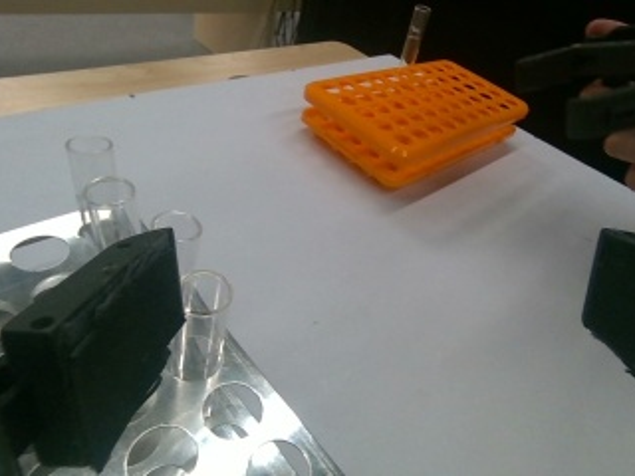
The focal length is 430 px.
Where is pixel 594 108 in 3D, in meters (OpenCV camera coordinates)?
(0.152, -0.072, 0.229)

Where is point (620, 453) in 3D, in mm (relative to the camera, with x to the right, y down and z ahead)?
(172, 123, 235)

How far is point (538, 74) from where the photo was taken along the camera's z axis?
305 millimetres

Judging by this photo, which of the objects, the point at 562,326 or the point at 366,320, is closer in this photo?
the point at 366,320

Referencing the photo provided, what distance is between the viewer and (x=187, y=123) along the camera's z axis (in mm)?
388

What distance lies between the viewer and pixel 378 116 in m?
0.371

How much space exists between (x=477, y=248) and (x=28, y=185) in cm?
32.7

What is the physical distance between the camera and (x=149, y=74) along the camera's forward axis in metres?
0.485

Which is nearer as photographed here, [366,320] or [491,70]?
[366,320]

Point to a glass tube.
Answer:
(205,310)

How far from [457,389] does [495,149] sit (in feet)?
1.055

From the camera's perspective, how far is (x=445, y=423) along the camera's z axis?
22.8 cm

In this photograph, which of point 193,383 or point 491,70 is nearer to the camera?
point 193,383

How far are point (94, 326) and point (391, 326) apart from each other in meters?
0.225

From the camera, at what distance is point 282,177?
0.359m

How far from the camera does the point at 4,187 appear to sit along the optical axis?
288 mm

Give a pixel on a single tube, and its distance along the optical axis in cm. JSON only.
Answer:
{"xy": [413, 22], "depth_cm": 41.2}

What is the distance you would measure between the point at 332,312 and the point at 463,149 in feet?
0.779

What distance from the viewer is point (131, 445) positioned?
4.91 inches
